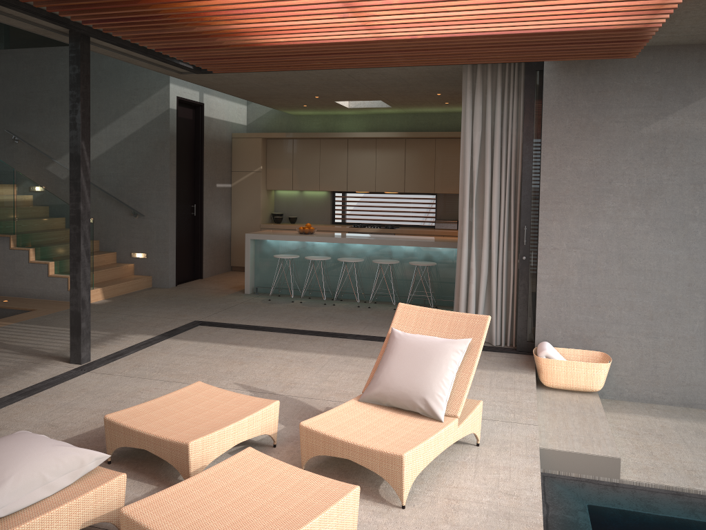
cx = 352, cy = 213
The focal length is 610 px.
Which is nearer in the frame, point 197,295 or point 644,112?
point 644,112

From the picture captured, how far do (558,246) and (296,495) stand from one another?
3901mm

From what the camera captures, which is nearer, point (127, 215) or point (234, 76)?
point (234, 76)

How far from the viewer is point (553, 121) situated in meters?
5.76

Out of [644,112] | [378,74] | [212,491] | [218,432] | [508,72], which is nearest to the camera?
[212,491]

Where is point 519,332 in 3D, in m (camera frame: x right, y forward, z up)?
(1.67, 6.12, -1.19)

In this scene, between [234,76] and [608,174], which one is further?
[234,76]

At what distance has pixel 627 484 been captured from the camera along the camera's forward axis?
407cm

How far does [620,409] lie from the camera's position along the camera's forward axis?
5461 millimetres

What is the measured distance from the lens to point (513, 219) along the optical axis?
624 centimetres

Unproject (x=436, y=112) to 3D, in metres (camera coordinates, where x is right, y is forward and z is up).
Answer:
(1.47, 10.77, 1.78)

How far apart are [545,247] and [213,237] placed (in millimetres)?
6531

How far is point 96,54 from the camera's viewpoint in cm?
963

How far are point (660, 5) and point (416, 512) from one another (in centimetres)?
327

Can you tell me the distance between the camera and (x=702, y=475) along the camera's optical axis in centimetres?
422

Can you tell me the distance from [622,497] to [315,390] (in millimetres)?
2313

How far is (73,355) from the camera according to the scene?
545 centimetres

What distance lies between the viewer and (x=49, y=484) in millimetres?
2681

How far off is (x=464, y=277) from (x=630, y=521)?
3.06 meters

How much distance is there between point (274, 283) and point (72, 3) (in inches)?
211

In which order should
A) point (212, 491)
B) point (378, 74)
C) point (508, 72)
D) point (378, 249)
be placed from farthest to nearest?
point (378, 249), point (378, 74), point (508, 72), point (212, 491)

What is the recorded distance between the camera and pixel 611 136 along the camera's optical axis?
5.63 meters

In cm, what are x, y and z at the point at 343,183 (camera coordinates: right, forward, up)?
(-18, 1097, 55)
